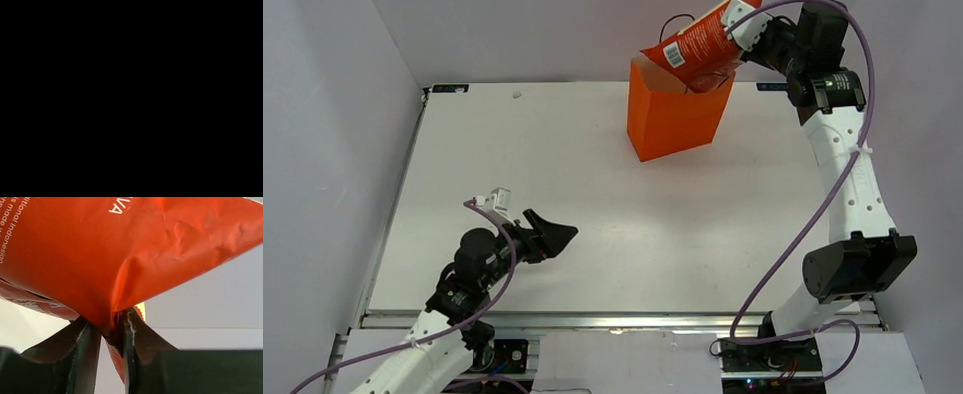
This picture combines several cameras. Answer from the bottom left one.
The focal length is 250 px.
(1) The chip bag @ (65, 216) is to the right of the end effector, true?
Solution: no
